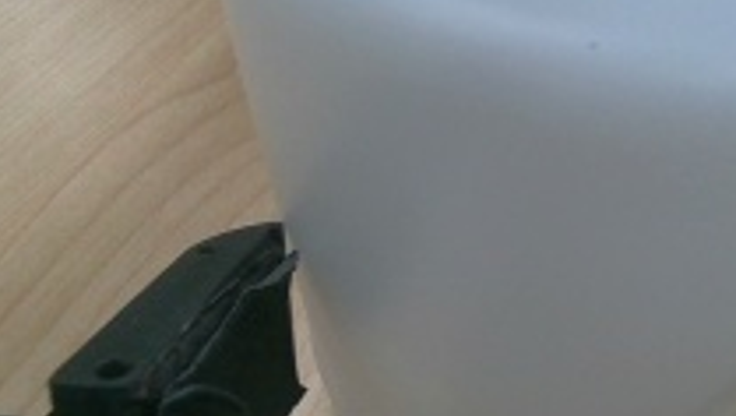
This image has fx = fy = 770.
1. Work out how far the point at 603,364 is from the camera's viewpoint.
around 8.6 cm
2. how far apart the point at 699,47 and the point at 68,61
around 21.4 cm
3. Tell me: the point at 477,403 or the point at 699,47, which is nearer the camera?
the point at 699,47
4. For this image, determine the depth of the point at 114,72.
around 22.8 cm
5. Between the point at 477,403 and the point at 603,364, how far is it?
around 2.1 cm
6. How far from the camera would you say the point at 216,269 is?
around 8.7 cm
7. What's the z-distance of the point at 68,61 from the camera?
around 23.2 cm
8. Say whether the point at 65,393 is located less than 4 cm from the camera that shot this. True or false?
false
